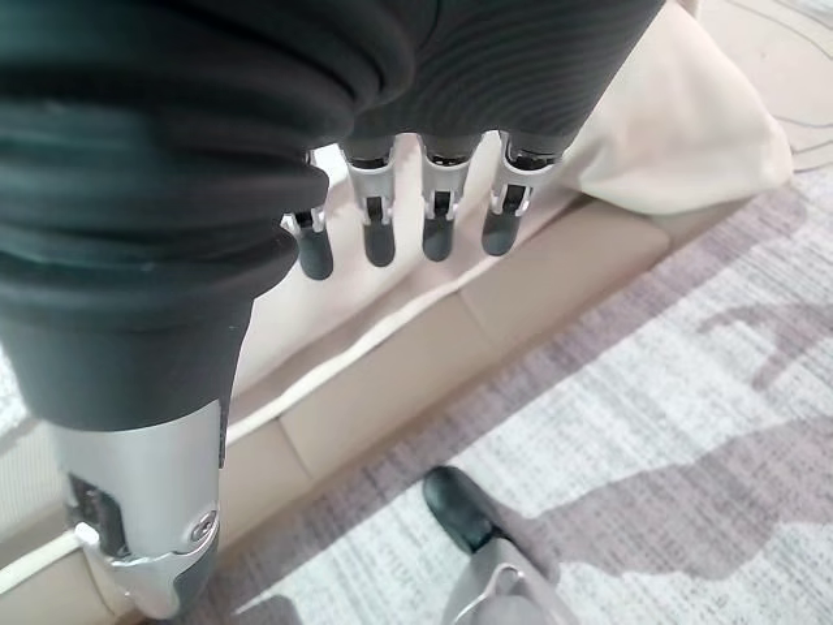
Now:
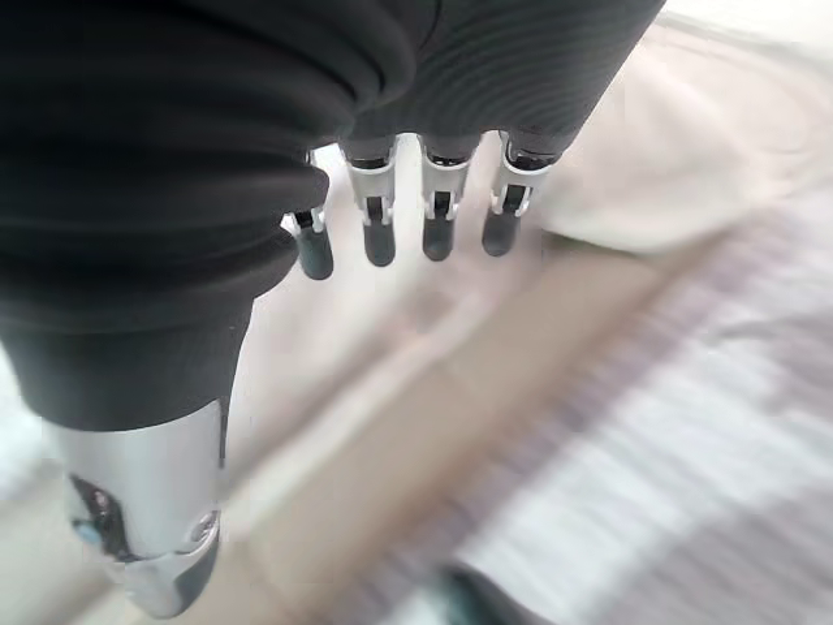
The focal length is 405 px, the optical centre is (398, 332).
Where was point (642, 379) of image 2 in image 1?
[634, 332]
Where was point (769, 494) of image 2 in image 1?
[717, 435]
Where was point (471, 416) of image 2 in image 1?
[483, 346]
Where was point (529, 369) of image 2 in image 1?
[537, 311]
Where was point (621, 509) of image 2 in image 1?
[590, 434]
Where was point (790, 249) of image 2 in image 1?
[792, 222]
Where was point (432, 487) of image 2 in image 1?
[442, 400]
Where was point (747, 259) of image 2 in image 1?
[750, 227]
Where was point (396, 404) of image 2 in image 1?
[420, 329]
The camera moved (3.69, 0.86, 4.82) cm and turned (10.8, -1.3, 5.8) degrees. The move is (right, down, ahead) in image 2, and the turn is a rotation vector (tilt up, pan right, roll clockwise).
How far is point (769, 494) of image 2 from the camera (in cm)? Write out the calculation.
Match in image 1: (717, 435)
Lens distortion: small
With the camera's turn undone = (717, 435) rotated by (-10.8, 1.3, -5.8) degrees = (766, 487)
Shift in y = 487 - 494 = -7 px, too small to triangulate
Depth ≈ 47.4 cm
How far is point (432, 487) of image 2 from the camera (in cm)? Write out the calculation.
Match in image 1: (442, 400)
Lens distortion: small
With the camera's turn undone = (442, 400) rotated by (-10.8, 1.3, -5.8) degrees = (465, 477)
Shift in x = 465 - 432 = 33 px
Pixels from centre = 465 - 398 = 67 px
Depth = (focal length · move right - pixels from centre · move ahead) / shift = (405 · 3.69 - 67 · 4.82) / 33 = (1494.45 - 322.94) / 33 = 1171.51 / 33 = 35.5 cm
